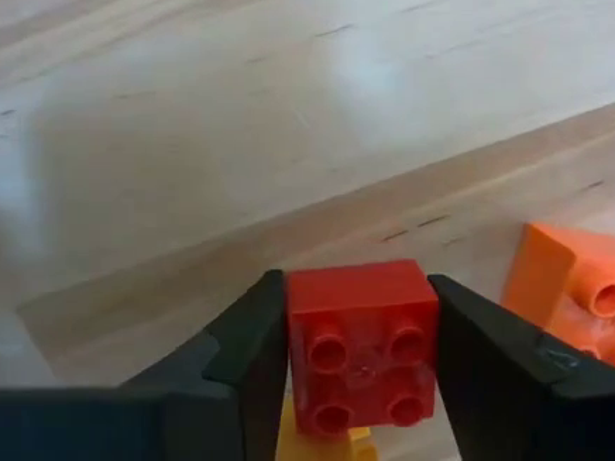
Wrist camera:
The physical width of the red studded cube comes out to 2.9 cm.
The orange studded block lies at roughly 10.2 cm from the camera.
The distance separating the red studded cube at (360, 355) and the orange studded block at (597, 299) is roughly 5.7 cm.
